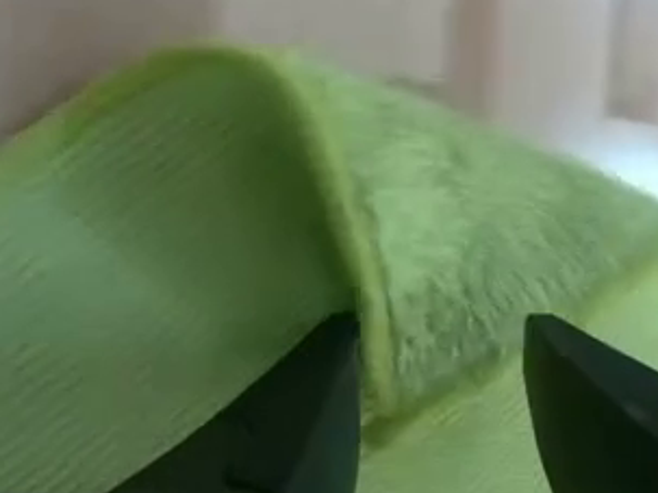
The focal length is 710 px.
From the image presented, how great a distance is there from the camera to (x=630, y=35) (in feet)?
0.498

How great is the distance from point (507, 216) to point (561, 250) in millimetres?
15

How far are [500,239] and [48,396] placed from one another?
80mm

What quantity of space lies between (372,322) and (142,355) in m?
0.036

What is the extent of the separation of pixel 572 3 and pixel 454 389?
83 millimetres

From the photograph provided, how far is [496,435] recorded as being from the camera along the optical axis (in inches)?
5.33

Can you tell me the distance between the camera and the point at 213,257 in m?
0.111

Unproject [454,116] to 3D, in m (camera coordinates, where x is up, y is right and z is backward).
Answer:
(0.024, 0.024, -0.129)

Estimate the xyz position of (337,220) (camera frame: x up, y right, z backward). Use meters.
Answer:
(0.004, 0.002, -0.116)

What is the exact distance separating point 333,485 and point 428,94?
0.251 ft

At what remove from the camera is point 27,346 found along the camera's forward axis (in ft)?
0.325

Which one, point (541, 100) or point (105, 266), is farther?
point (541, 100)

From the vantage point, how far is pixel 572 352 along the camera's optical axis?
0.089 metres

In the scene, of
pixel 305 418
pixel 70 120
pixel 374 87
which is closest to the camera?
pixel 305 418

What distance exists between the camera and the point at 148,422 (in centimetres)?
10.7

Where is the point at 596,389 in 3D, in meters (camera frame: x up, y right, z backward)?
(-0.016, 0.031, -0.079)

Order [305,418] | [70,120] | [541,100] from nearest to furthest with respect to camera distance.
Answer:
[305,418], [70,120], [541,100]

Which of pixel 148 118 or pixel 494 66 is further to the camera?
pixel 494 66

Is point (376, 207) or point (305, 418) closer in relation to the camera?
point (305, 418)

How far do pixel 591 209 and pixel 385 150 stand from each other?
51 mm

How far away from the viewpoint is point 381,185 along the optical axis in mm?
119

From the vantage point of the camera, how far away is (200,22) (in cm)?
10.9

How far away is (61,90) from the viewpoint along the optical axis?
10.1 cm
